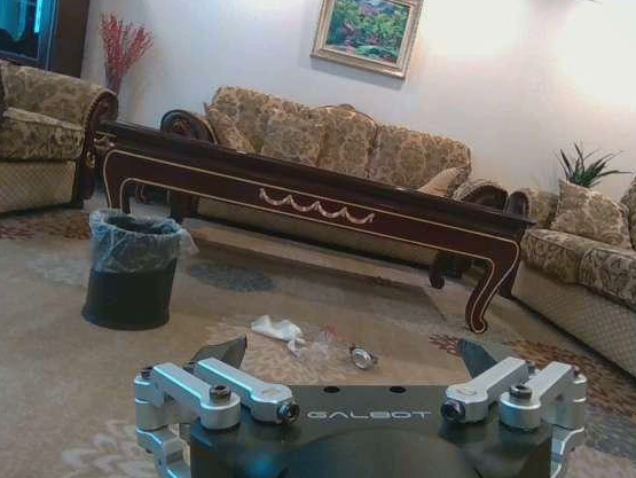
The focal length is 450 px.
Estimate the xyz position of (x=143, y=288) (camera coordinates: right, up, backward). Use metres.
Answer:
(-0.455, -0.129, -1.186)

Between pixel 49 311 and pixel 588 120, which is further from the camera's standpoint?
pixel 588 120

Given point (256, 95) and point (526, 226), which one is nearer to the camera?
point (526, 226)

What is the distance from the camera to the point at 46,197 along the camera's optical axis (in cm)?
215.5

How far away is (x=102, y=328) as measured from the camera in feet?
3.83

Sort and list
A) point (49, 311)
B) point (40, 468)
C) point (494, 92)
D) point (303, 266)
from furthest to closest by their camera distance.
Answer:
point (494, 92), point (303, 266), point (49, 311), point (40, 468)

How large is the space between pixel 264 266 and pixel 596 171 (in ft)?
9.34

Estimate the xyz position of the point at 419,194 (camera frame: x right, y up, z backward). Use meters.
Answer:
(0.387, 0.169, -1.696)

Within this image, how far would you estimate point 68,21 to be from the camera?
342.7cm

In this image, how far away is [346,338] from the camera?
1473 millimetres

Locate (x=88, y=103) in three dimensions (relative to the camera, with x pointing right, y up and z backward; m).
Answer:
(-1.169, 0.691, -2.322)

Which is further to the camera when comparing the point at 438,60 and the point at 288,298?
the point at 438,60

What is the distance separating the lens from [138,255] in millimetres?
1148

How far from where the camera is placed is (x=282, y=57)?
369.4cm

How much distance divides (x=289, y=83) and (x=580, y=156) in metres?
2.44

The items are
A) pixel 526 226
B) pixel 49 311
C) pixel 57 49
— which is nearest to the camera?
pixel 49 311

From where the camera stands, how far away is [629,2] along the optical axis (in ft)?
11.72

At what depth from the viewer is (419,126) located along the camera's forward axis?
3759mm

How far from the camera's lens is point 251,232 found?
9.694ft

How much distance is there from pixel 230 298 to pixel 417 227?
2.529 feet

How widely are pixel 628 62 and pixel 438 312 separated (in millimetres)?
3162

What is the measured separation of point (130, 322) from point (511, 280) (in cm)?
217.7

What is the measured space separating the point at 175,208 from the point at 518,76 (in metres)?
2.96
